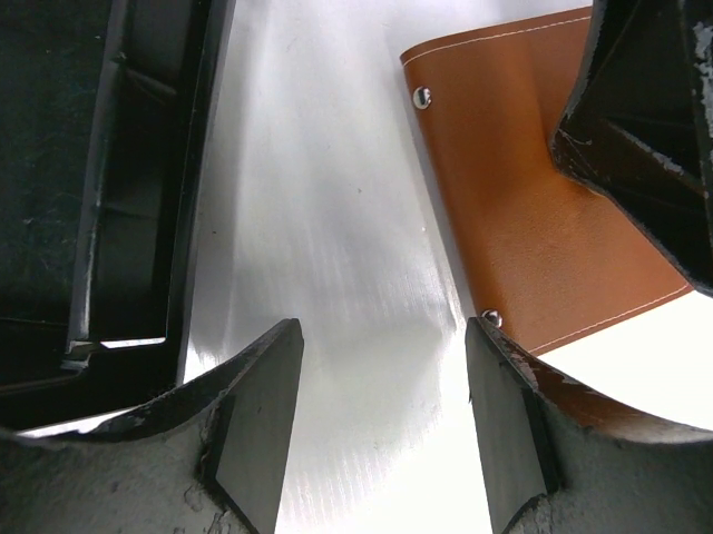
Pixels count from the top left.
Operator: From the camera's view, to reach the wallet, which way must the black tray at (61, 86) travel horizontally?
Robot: Right.
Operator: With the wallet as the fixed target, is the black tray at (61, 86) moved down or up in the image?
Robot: Down.
